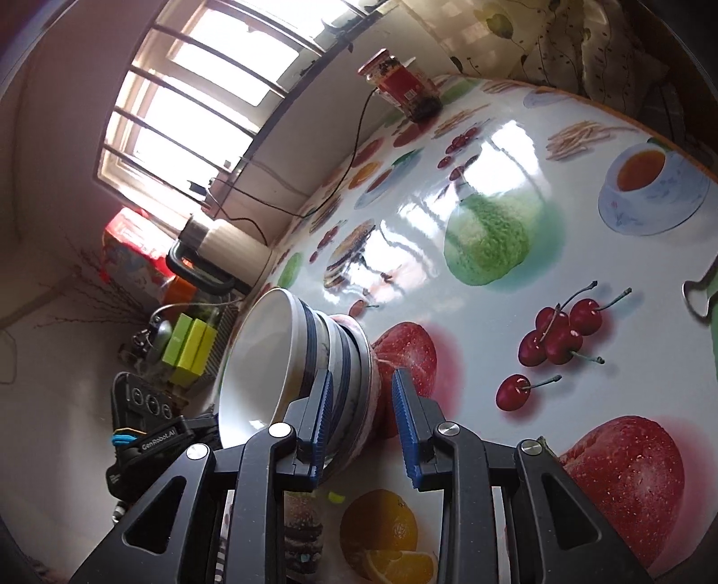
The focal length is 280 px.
The camera sees the red-lidded jar located at (400,86) at a depth of 321 millimetres.
The range offset of the cream kettle located at (225,243) beyond the spot at pixel (420,108) is 215 millimetres.
A straight line from the red-lidded jar located at (400,86) to the spot at pixel (545,290) would be 384 millimetres long.
Measured from the camera, the spot at pixel (545,290) is 124 millimetres away.
The spot at pixel (397,446) lies at a distance from the cream kettle located at (225,243) of about 573 millimetres.
In this photo, of the spot at pixel (397,446) and the spot at pixel (580,267), the more distant one is the spot at pixel (397,446).
A straight line from the spot at pixel (451,215) to the spot at pixel (420,108) would be 271 millimetres long.
